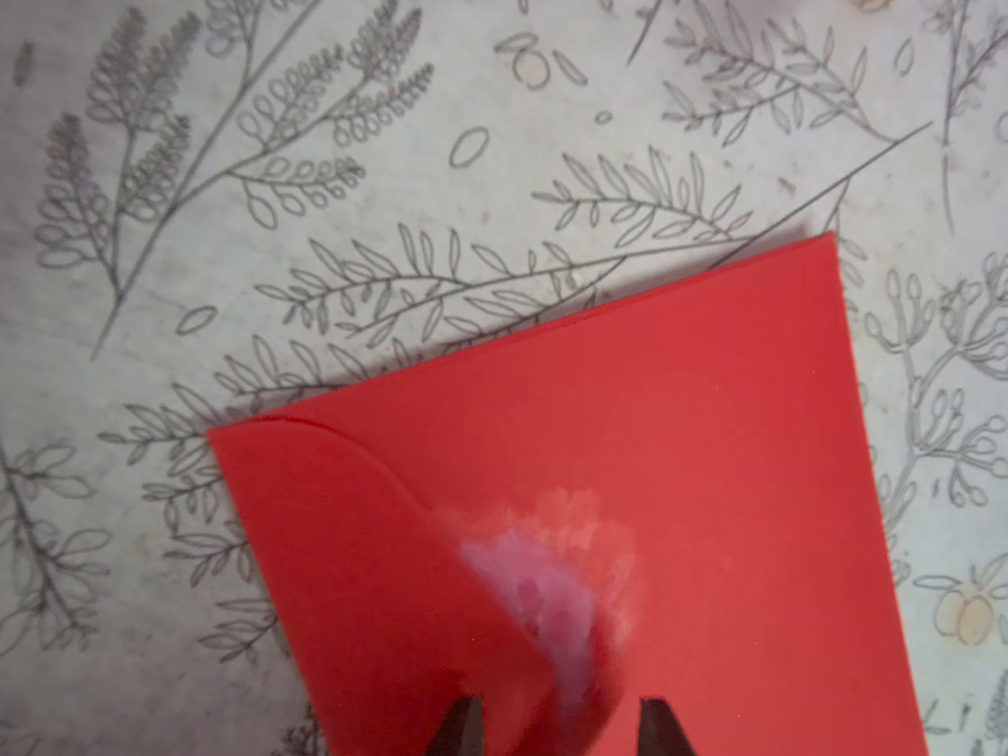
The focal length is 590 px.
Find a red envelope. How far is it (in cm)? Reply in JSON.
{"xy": [569, 523], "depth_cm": 9.8}
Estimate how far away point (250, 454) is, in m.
0.084
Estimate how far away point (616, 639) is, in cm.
10.1
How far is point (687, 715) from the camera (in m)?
0.106
